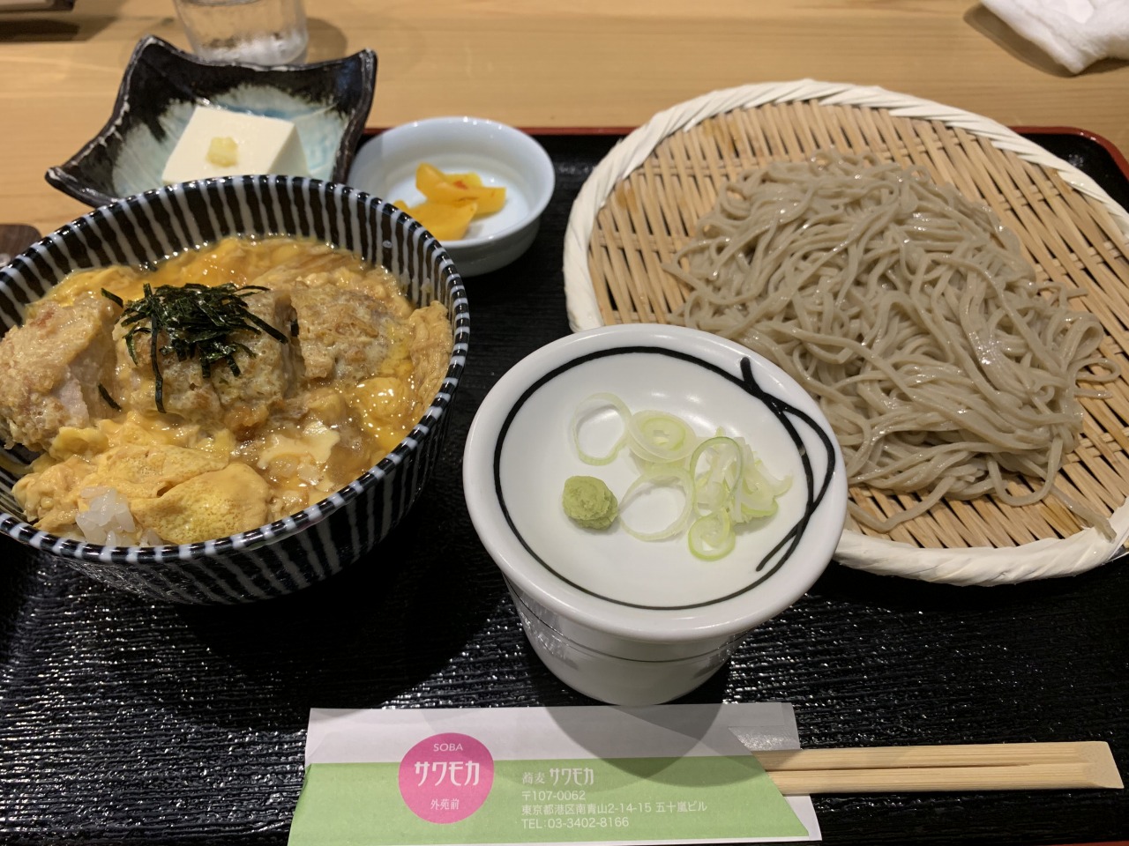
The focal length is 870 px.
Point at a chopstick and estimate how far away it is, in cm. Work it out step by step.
Pixel: (943, 768)
Opposite edges: (766, 772), (1116, 765)
Span in pixels = √((1116 − 766)² + (772 − 765)²) = 350 px
Actual span ≈ 8.4 cm
Distance from the camera = focal length × actual span / span in pixels = 870 × 8.4 / 350 = 20.9 cm
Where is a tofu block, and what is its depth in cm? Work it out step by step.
Pixel: (235, 147)
Opposite edges: (173, 149), (301, 144)
Span in pixels = √((301 − 173)² + (149 − 144)²) = 128 px
Actual span ≈ 4.6 cm
Distance from the camera = focal length × actual span / span in pixels = 870 × 4.6 / 128 = 31.3 cm
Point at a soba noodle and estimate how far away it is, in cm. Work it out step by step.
Pixel: (902, 327)
Opposite edges: (722, 196), (1105, 520)
Span in pixels = √((1105 − 722)² + (520 − 196)²) = 502 px
Actual span ≈ 17.2 cm
Distance from the camera = focal length × actual span / span in pixels = 870 × 17.2 / 502 = 29.8 cm
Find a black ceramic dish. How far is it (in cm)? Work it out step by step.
Pixel: (226, 87)
Opposite edges: (48, 170), (375, 85)
Span in pixels = √((375 − 48)² + (170 − 85)²) = 338 px
Actual span ≈ 13.0 cm
Distance from the camera = focal length × actual span / span in pixels = 870 × 13.0 / 338 = 33.5 cm
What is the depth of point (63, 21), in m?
0.43
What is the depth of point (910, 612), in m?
0.24
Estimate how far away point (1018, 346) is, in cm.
29.1
